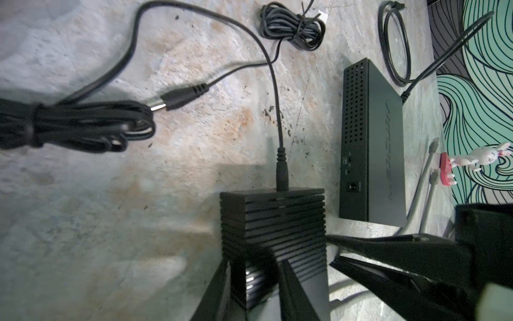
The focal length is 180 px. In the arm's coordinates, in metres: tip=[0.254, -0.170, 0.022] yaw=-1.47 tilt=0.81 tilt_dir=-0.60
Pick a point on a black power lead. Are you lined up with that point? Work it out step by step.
Black power lead: at (401, 81)
Spot straight below the gripper: (251, 269)
Offset right in the picture ~ 0.324 m
Offset up in the picture ~ 0.209 m
Picture right, in the arm's axes = (cos(yaw), sin(yaw)) = (cos(-1.47), sin(-1.47)) = (0.101, -0.995)
Picture up, in the arm's axes = (-sin(yaw), cos(yaw)) = (0.995, 0.101)
Move = offset right * picture right + offset up * picture up = 0.324 * (0.101, -0.995) + 0.209 * (0.995, 0.101) = (0.241, -0.301) m
New position = tip + move = (0.254, -0.170) + (0.241, -0.301) = (0.495, -0.471) m
Length of the move = sqrt(0.241**2 + (-0.301)**2) = 0.386 m
Lined up (within 0.02 m)? 0.386 >= 0.02, so no
